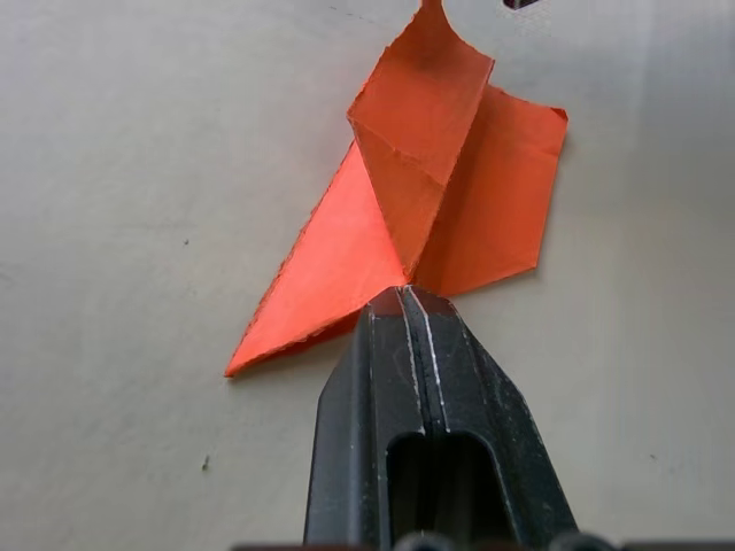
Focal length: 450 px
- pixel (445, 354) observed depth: 0.067 m
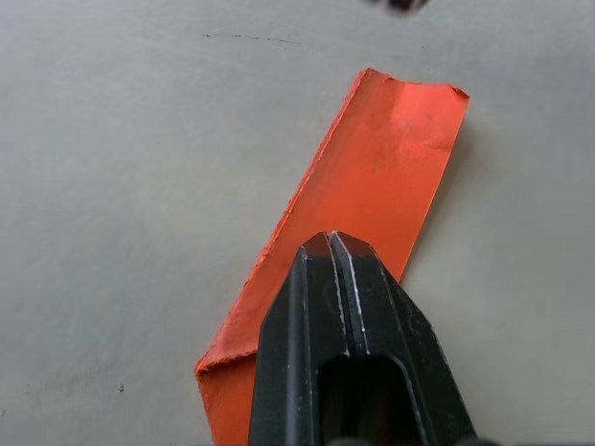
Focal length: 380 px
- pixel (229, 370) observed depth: 0.086 m
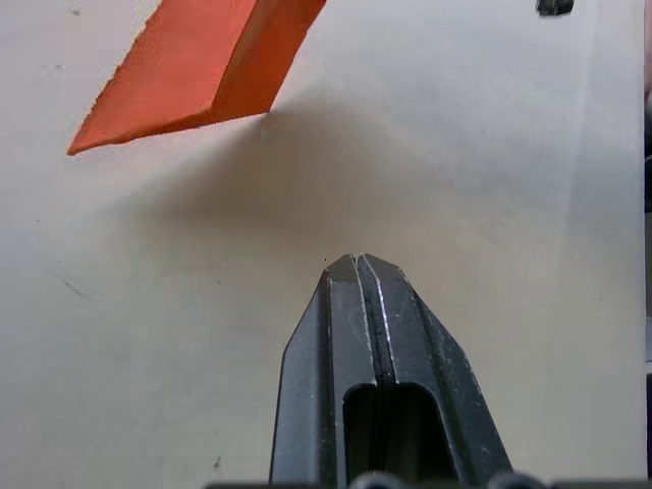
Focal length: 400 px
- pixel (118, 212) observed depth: 0.149 m
